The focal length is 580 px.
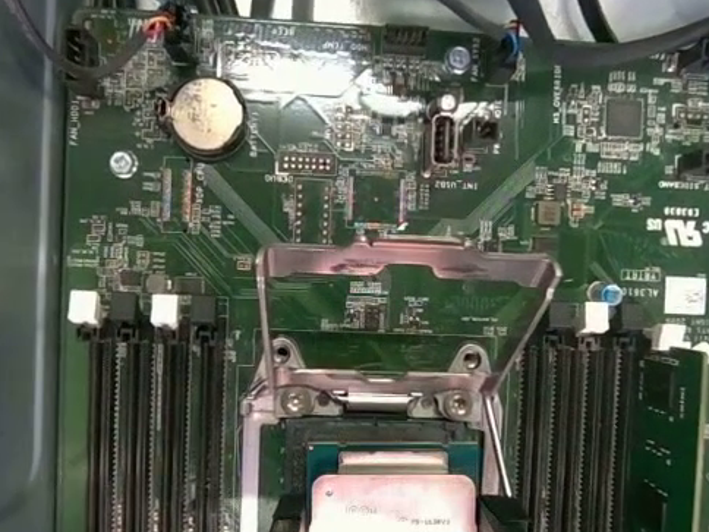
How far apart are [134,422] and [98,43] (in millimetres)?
109

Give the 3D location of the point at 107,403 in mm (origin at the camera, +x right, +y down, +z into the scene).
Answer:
(-70, 39, 163)

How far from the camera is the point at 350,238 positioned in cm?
17.2

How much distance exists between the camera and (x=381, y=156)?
0.17 meters

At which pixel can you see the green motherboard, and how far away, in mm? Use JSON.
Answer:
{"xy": [331, 200], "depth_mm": 171}

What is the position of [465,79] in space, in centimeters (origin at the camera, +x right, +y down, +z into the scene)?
(3.3, -5.5, 17.5)

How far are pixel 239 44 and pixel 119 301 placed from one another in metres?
0.08

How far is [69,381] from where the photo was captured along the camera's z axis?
0.534ft

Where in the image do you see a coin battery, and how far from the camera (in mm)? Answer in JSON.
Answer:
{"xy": [207, 116], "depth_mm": 163}

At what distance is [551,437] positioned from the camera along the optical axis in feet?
0.56

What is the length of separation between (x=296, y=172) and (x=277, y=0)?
0.194 feet

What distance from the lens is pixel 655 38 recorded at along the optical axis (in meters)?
0.17

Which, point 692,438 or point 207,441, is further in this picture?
point 207,441

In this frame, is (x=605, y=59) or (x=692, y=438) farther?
(x=605, y=59)

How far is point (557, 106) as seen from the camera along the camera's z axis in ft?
0.58

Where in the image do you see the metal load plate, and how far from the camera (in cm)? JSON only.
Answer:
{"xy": [405, 258], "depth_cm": 17.3}

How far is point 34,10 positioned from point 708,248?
0.668ft

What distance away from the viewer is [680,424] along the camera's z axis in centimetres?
14.9

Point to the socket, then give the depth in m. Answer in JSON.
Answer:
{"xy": [349, 433], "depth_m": 0.156}

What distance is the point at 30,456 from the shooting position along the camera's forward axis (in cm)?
15.4
